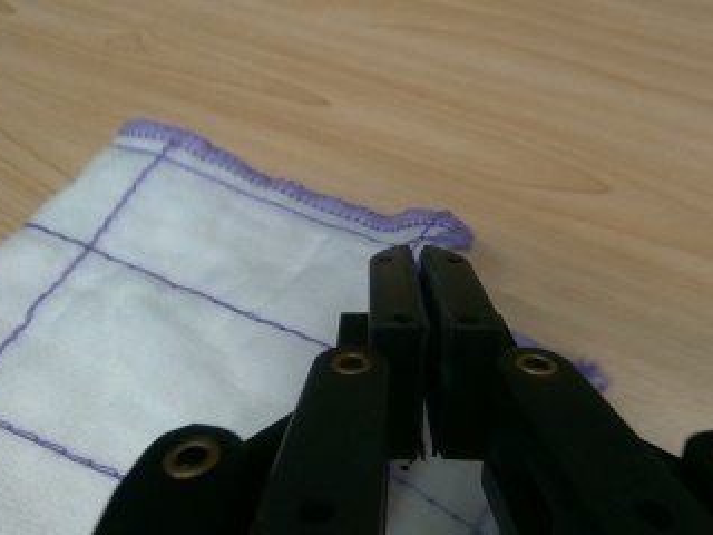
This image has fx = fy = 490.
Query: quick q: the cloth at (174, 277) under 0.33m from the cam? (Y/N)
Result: Y
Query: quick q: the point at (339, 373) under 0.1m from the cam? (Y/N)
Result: Y
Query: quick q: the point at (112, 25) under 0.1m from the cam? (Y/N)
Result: N
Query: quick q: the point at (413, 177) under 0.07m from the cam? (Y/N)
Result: N
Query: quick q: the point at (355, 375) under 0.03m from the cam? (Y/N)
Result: N
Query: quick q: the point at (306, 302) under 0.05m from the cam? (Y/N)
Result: N
